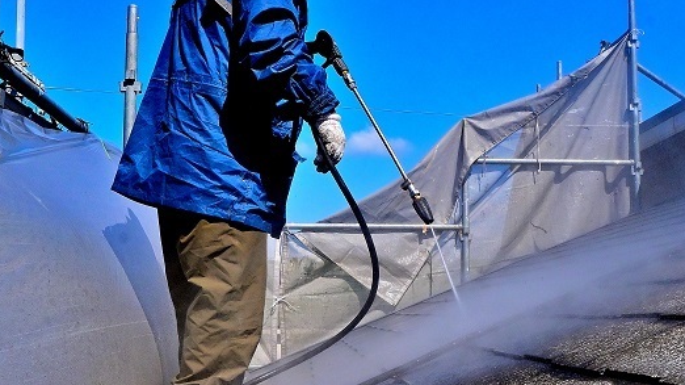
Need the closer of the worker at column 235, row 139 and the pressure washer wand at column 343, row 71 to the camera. The worker.
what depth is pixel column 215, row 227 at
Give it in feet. 7.7 feet.
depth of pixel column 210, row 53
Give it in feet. 7.9 feet.
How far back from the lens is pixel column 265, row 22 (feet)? 7.6 feet.
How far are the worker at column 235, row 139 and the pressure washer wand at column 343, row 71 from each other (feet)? 2.4 feet.
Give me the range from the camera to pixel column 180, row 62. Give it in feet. 7.9 feet.
